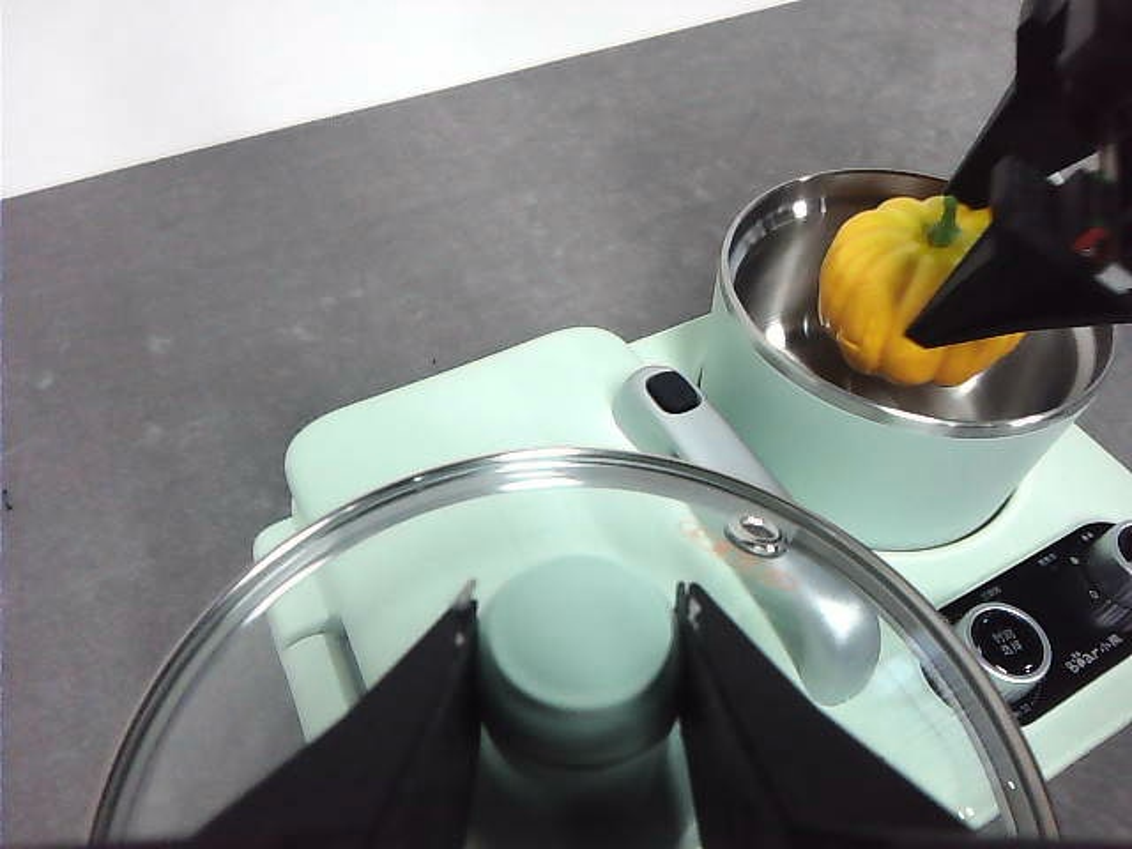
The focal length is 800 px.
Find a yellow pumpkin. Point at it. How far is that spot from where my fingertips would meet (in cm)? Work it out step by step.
Where the fingertips would meet: pixel (578, 587), depth: about 13.3 cm
Yellow pumpkin: pixel (894, 252), depth: about 31.9 cm
Ahead = object depth - fingertip depth = 31.9 - 13.3 = 18.6 cm
Right of the fingertips: about 12.5 cm
Down from the fingertips: about -9.6 cm
Distance = sqrt(ahead^2 + right^2 + down^2) = sqrt(18.6^2 + 12.5^2 + (-9.6)^2) = 24.4 cm
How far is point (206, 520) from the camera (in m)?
0.413
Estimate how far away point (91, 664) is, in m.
0.364
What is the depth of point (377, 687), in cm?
9.1
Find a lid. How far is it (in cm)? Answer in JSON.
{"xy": [575, 540], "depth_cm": 18.0}
